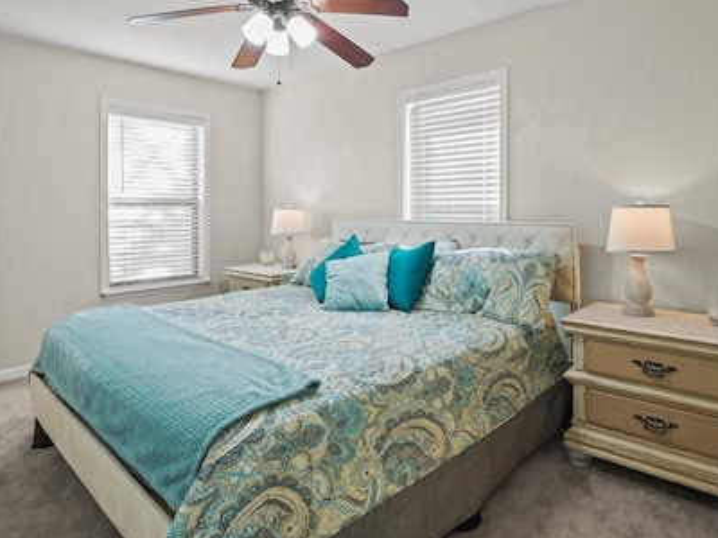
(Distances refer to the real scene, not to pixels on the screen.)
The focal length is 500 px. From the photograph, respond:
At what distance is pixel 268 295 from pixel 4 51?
106 inches

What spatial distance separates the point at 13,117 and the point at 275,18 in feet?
8.45

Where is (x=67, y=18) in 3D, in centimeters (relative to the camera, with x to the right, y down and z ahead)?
(-193, -168, 331)

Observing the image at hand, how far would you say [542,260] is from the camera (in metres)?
2.73

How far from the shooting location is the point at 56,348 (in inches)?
99.1

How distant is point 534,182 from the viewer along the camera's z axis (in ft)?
10.2

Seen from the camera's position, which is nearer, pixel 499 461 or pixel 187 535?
pixel 187 535

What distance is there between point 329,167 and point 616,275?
8.72 ft

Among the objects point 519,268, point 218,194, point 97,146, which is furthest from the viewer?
point 218,194

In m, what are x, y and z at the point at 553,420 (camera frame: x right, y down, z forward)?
(1.06, 0.81, 2.70)

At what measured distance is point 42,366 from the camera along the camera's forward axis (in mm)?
2713

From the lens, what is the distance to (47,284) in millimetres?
4105

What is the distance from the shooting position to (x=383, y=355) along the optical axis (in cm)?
203

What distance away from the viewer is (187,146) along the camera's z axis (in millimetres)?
4781

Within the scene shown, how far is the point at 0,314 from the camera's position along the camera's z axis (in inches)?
154

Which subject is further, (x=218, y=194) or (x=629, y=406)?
(x=218, y=194)

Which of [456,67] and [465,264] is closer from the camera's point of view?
[465,264]

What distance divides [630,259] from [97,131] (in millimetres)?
4112

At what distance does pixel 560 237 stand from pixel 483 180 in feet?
2.47

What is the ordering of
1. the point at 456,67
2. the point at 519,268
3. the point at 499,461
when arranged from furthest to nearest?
1. the point at 456,67
2. the point at 519,268
3. the point at 499,461

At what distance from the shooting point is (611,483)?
7.72ft

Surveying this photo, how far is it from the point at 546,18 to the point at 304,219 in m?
2.59

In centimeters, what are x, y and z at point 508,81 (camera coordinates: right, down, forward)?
(101, -127, 316)
